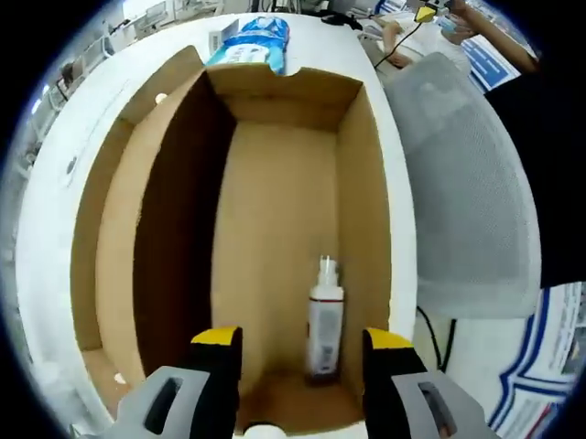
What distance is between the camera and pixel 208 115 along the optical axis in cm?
14.6

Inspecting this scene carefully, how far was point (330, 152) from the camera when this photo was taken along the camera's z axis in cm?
21.3

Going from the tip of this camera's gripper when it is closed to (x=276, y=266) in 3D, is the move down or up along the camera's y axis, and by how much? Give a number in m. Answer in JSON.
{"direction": "up", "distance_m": 0.025}

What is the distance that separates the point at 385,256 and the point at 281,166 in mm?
145

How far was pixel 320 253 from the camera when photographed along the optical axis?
0.628ft

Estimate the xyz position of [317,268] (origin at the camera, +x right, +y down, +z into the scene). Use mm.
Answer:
(14, 29, 189)

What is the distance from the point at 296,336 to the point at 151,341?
0.13m

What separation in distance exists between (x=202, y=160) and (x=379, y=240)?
0.567 feet

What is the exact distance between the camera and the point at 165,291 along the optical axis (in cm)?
11.1

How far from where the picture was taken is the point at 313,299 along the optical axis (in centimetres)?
16.0

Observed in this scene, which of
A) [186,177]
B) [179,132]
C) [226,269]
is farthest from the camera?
[226,269]

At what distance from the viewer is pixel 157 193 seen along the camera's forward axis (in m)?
0.10

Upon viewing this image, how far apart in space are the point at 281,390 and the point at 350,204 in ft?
0.60

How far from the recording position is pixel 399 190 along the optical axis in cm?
22.6

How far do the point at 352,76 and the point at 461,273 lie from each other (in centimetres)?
25.6

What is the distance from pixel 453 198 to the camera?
7.93 inches

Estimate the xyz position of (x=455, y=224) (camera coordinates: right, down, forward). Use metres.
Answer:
(0.203, -0.020, 0.199)

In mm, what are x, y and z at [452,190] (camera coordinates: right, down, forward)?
(206, -67, 202)

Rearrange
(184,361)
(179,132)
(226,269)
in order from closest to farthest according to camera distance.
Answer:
(184,361) < (179,132) < (226,269)

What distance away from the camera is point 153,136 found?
0.10 meters

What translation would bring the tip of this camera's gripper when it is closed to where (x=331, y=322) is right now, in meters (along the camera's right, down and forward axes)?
(0.027, 0.020, 0.029)

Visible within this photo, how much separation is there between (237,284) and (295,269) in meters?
0.06

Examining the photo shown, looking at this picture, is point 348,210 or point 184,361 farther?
point 348,210

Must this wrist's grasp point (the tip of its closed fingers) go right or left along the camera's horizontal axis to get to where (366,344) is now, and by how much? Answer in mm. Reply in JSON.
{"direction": "right", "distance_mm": 38}

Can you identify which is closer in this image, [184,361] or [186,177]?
[184,361]

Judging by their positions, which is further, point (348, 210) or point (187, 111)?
point (348, 210)

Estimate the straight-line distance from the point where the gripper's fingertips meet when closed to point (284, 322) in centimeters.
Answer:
6.0
